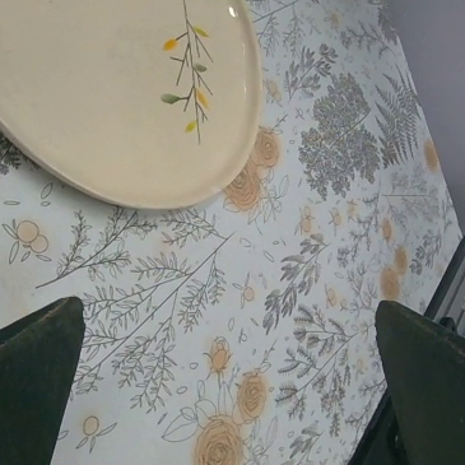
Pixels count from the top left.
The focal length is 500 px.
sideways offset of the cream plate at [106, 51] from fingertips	Left 6.5 centimetres.
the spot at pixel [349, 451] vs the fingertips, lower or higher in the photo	Lower.
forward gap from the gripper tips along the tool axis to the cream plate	16.1 centimetres.
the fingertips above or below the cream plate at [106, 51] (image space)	Below.
